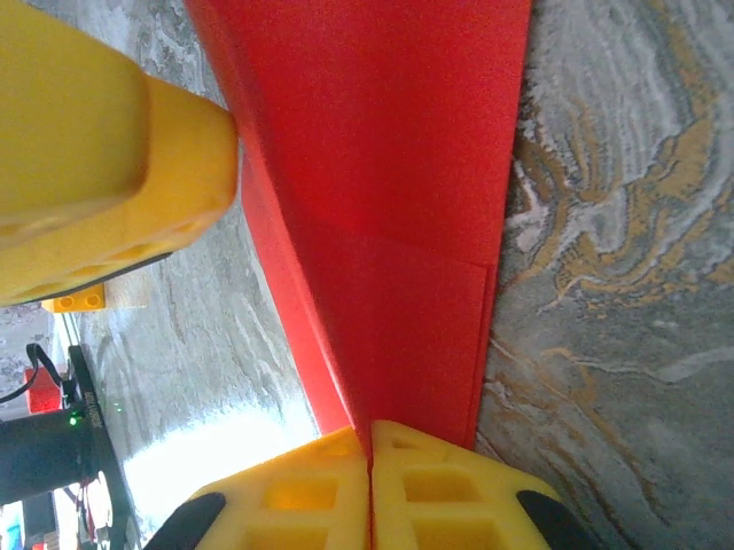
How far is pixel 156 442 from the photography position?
0.24 metres

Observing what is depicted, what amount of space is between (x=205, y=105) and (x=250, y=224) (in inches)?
3.07

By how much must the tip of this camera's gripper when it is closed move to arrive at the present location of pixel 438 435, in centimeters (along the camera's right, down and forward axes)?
(1.2, -0.4, -0.7)

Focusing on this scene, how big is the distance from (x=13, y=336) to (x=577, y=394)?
73.9cm

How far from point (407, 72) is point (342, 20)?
2.1 centimetres

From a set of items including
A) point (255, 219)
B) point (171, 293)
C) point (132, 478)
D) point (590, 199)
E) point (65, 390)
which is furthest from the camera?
point (65, 390)

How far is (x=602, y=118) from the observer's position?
2.50 inches

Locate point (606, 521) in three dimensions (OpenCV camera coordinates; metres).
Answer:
(0.035, 0.037, 0.066)

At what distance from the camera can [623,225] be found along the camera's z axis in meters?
0.06

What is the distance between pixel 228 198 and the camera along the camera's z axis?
0.238 ft

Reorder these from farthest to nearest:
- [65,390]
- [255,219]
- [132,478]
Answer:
[65,390] → [132,478] → [255,219]

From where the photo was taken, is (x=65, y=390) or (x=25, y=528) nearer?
(x=65, y=390)

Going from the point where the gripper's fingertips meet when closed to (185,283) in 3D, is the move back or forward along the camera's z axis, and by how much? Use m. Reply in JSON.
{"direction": "forward", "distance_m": 0.104}

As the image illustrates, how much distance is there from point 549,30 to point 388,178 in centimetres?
3.7

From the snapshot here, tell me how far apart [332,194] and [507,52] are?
4.4 cm

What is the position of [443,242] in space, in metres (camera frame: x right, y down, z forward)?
(0.014, -0.006, 0.083)

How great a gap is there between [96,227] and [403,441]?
0.205 feet

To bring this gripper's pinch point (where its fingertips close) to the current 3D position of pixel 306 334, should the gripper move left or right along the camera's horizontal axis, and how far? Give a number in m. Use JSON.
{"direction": "left", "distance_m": 0.018}

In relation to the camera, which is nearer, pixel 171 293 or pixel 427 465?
pixel 427 465

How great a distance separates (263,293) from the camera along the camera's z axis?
143 mm

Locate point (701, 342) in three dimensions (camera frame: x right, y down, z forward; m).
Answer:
(0.042, 0.008, 0.056)

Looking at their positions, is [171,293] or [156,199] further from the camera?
[171,293]

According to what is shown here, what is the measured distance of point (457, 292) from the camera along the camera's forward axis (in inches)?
3.21

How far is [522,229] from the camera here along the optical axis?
74mm

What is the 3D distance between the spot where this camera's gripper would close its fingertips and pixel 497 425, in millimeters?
27

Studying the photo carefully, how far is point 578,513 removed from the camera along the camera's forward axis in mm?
69

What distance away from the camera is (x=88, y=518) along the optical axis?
0.36 m
